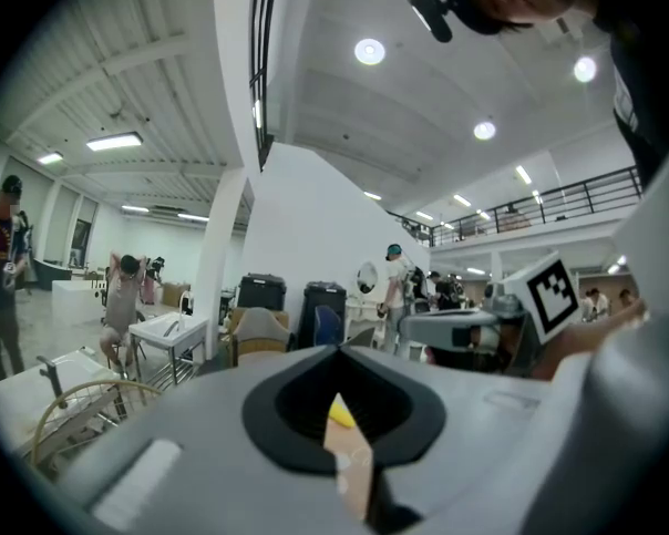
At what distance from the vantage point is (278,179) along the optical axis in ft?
8.918

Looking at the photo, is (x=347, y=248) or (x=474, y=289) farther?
(x=474, y=289)

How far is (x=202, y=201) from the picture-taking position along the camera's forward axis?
10.537 ft

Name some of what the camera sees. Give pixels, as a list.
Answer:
- corn cob (340, 408)

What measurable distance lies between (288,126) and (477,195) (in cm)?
762.3

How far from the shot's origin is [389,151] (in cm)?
492.8

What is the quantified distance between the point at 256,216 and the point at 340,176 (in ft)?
5.954

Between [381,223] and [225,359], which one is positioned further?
[381,223]

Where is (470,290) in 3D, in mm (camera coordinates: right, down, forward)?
(6781, 1202, 6973)

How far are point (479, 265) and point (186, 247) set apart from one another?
34.886 ft

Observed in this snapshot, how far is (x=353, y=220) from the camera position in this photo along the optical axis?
3145mm

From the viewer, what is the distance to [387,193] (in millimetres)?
7356

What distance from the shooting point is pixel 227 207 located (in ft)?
5.429

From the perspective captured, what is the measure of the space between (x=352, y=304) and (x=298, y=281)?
3.252 feet

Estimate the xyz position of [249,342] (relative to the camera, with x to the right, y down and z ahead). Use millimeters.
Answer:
(-758, 680, 1335)

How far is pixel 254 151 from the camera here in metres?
1.817

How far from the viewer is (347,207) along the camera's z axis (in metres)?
3.110

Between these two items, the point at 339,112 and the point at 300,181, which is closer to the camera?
the point at 300,181
